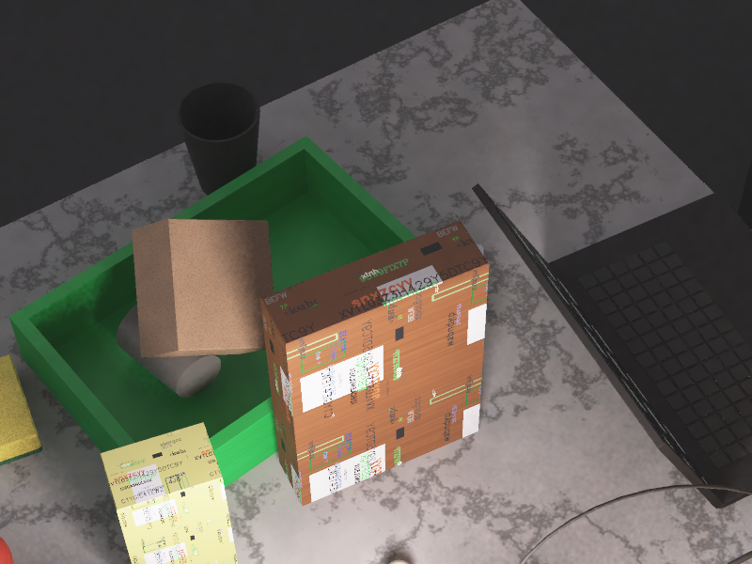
- what is distance of the box at (377, 360) to the camera
I need it in m. Format: JSON
- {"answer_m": 1.46}
- Is it the case that the surface at (80, 35) lies farther from the camera than the surface at (16, 225)? Format: JSON
- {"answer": true}
- Which has more distance from the camera: the surface at (221, 14) or the laptop at (667, 330)? Format: JSON
- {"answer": "surface at (221, 14)"}
- Not the pixel distance, the real one: how far is the surface at (221, 14) from the box at (377, 360)? I need it in m. Format: JSON
- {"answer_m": 1.73}
- The surface at (176, 87) or the surface at (382, 221): which one is nearer the camera? Format: JSON
- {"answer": "surface at (382, 221)"}
- Does the surface at (202, 357) fall at a range of less than 3.8 m from the camera? Format: JSON
- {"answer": true}
- Find the depth of the surface at (189, 302). I need it in m. Format: JSON
- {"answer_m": 1.54}
